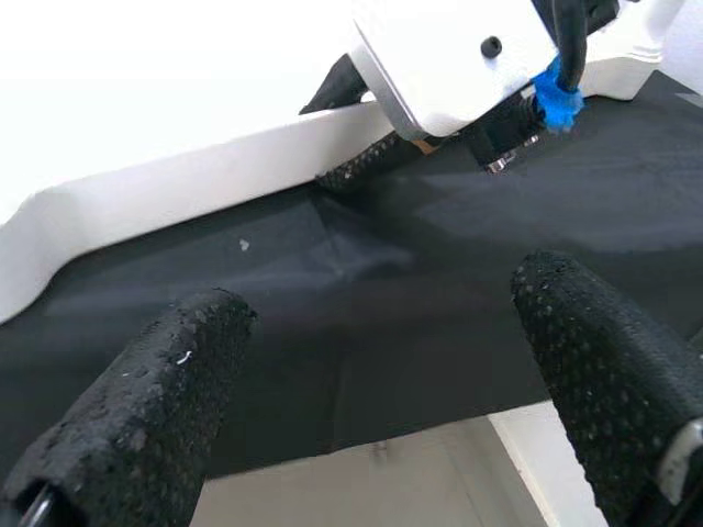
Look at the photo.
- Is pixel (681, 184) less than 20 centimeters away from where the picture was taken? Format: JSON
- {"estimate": false}
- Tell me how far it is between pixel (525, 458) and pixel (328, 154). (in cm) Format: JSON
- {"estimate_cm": 72.7}
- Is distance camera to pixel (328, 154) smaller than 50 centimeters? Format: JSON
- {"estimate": true}
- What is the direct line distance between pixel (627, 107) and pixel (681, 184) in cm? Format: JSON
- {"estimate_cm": 10.7}
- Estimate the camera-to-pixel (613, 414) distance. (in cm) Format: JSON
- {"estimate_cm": 6.6}
